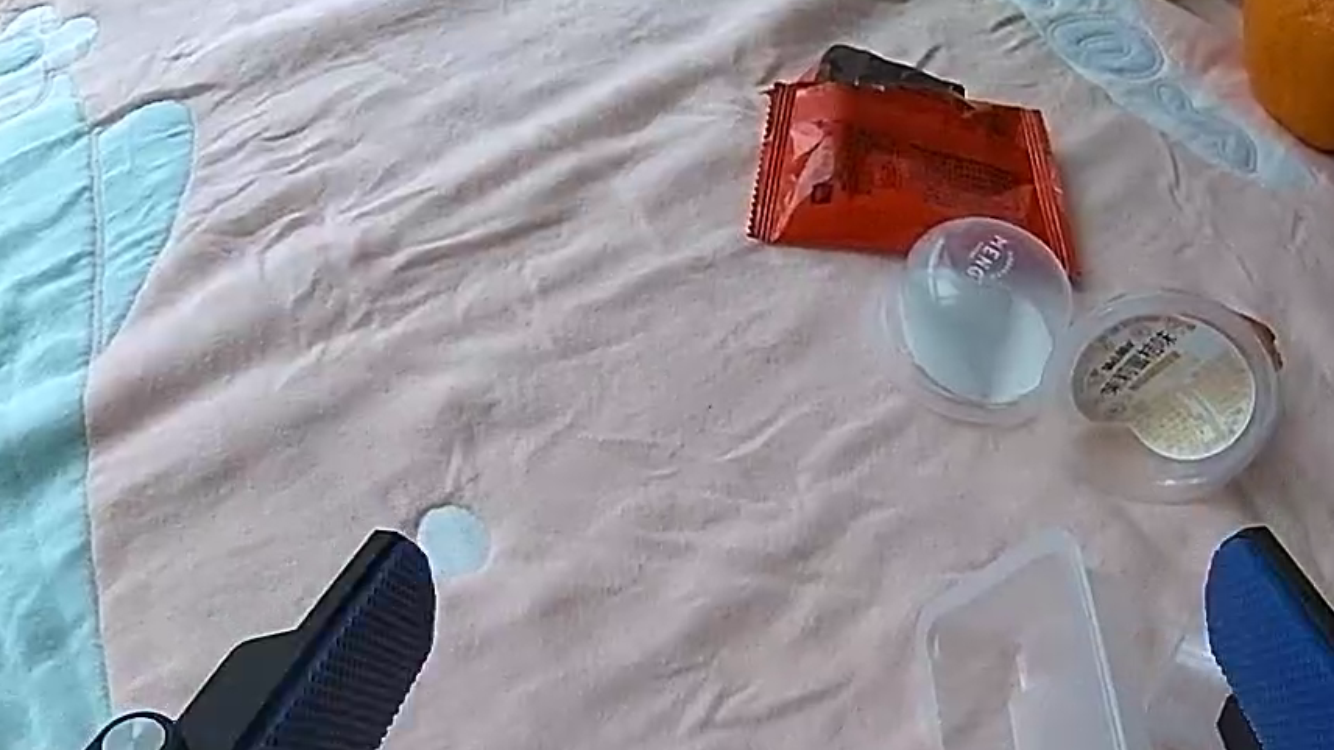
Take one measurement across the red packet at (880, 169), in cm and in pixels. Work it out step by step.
Actual size ≈ 11.1 cm
Edge pixels: (760, 158), (1060, 186)
Size in the image = √((1060 − 760)² + (186 − 158)²) = 301 px
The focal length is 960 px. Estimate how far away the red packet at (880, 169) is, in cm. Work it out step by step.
Distance = focal length × actual size / size in the image = 960 × 11.1 / 301 = 35.4 cm
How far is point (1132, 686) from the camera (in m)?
0.23
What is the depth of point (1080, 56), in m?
0.44
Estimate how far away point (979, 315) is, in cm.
28.3
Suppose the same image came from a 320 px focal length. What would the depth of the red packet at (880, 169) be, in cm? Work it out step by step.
Distance = focal length × actual size / size in the image = 320 × 11.1 / 301 = 11.8 cm
